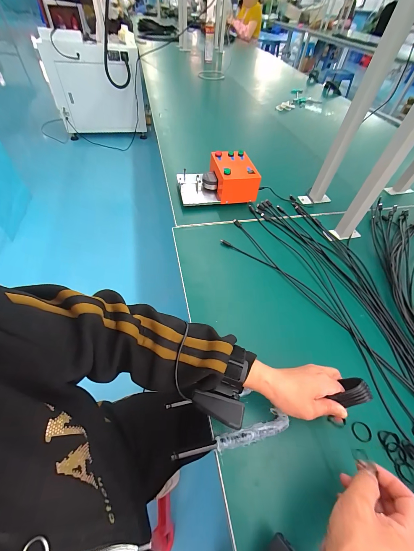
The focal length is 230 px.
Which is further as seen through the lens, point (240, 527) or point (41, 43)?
point (41, 43)

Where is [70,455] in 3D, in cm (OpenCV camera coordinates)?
(-11.9, 15.7, 20.3)

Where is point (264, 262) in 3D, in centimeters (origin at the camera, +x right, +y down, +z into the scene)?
(13.6, -3.2, 55.2)

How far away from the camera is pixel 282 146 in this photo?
1408 mm

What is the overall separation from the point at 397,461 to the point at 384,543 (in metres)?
0.166

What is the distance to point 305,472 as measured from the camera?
12.84 inches

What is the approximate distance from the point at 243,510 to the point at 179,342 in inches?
8.83

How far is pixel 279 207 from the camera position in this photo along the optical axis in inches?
26.73

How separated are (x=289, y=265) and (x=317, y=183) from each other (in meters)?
0.322

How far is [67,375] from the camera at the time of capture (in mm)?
230

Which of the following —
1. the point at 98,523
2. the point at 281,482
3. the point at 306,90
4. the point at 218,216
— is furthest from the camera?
the point at 306,90

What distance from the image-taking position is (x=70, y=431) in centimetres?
22.2

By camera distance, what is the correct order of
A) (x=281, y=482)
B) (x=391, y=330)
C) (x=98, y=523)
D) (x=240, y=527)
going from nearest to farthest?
(x=98, y=523)
(x=240, y=527)
(x=281, y=482)
(x=391, y=330)

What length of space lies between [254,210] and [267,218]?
0.046 metres

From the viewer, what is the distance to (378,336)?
447mm

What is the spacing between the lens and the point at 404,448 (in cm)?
33.8

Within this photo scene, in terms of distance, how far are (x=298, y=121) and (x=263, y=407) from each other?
146.8 cm

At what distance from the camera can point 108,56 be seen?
6.236 ft

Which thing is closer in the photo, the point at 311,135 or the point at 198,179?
the point at 198,179

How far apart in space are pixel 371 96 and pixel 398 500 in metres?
0.706

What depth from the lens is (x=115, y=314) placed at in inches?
11.63

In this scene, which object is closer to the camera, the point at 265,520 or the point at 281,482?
the point at 265,520

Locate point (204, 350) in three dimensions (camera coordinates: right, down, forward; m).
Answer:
(-0.003, 0.101, 0.314)
